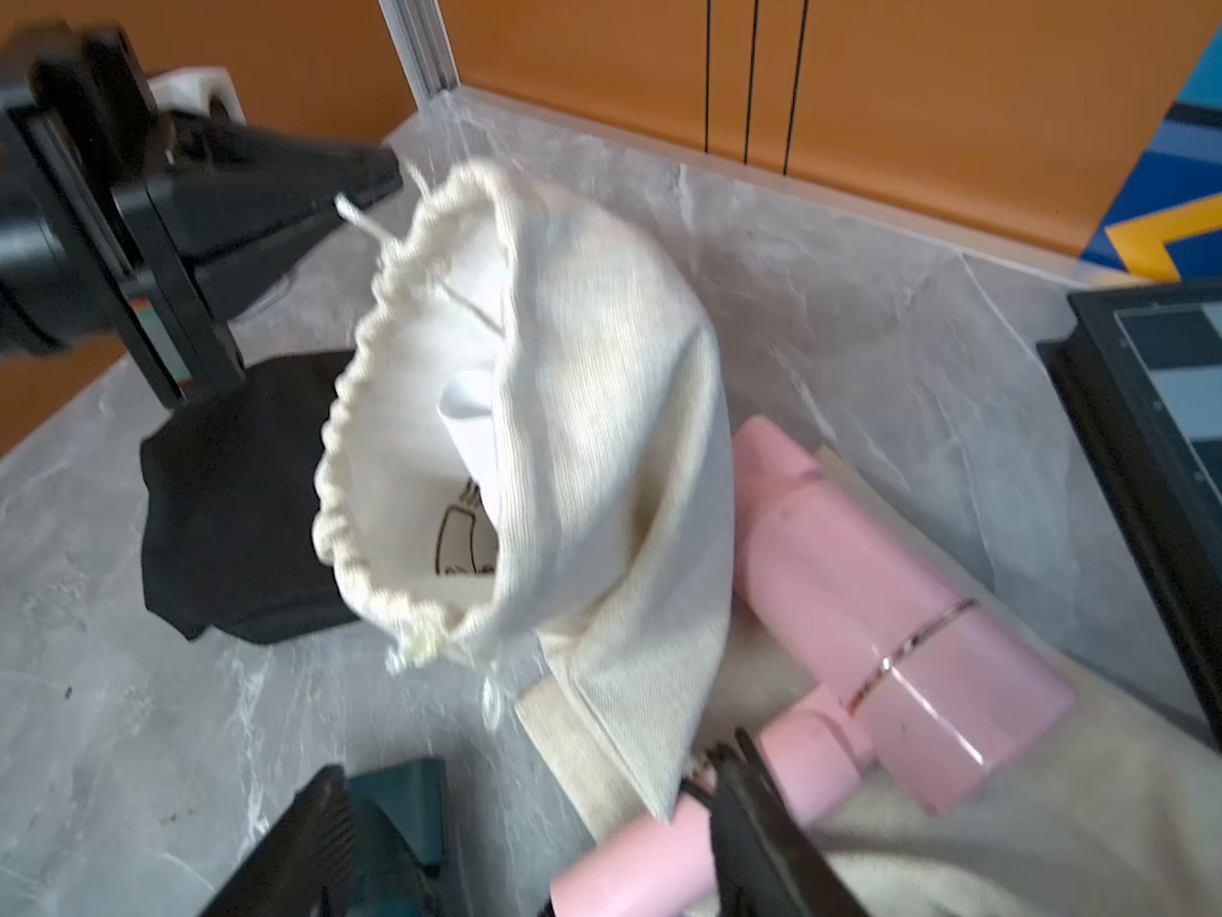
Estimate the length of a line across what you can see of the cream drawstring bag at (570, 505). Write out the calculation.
Real span ≈ 16.0 cm
Edges: (324, 449), (733, 542)
Span in the image = √((733 - 324)² + (542 - 449)²) = 419 px
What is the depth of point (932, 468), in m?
0.324
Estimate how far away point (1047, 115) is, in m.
0.358
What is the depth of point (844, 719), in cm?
23.2
